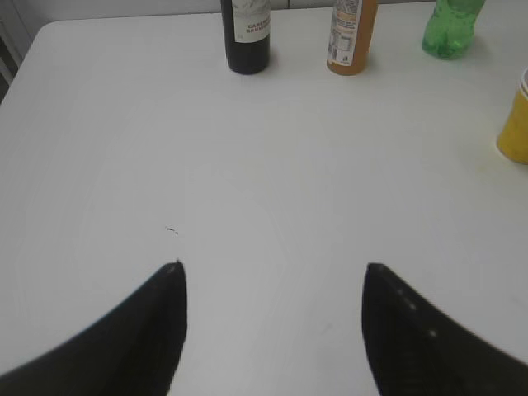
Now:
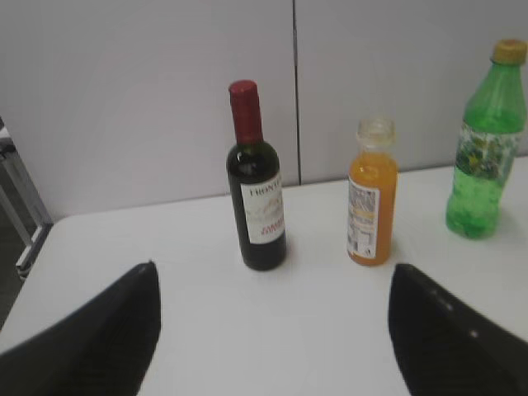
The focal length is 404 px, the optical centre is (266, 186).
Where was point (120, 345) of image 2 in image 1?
on the gripper
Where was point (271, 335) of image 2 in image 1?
[252, 123]
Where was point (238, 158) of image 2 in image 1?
out of view
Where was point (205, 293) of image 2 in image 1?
[192, 90]
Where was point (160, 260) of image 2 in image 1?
[148, 62]
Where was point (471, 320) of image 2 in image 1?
on the gripper
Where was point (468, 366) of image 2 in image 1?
on the gripper
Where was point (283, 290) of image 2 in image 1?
[264, 92]
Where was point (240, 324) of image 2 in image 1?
[224, 114]
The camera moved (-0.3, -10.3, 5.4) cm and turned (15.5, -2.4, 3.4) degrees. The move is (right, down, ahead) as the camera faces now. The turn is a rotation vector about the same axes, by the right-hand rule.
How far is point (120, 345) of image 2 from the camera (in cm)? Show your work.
In image 1: it moves with the camera, so can't triangulate
Depth by eye ≈ 9.2 cm
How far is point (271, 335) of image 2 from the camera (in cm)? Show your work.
In image 1: (252, 123)
Lens distortion: small
Without the rotation = (252, 123) rotated by (-15.5, 2.4, -3.4) degrees = (269, 233)
Shift in y = 233 − 335 = -102 px
Pixels from centre = 233 − 186 = 47 px
Depth = (focal length × move down − pixels from centre × move ahead) / shift = (404 × (-10.3) − 47 × 5.4) / (-102) = (-4161.2 − 253.8) / (-102) = -4415 / (-102) = 43.3 cm
